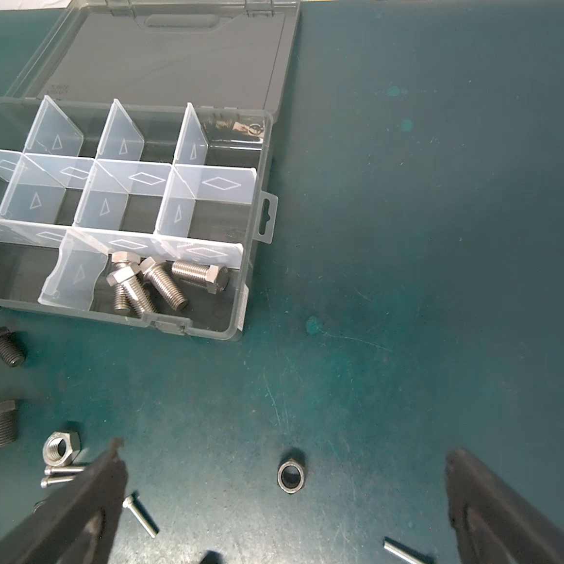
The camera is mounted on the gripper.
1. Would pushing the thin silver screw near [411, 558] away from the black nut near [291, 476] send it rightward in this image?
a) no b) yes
b)
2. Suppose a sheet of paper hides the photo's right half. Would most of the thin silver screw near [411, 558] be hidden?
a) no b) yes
b)
